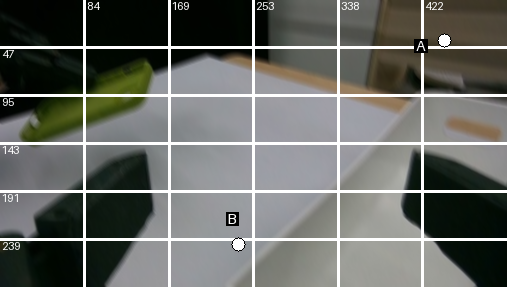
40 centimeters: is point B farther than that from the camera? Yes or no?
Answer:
No
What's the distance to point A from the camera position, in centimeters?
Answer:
117.6 centimeters, roughly.
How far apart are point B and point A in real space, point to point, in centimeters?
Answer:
Roughly 140.8 centimeters.
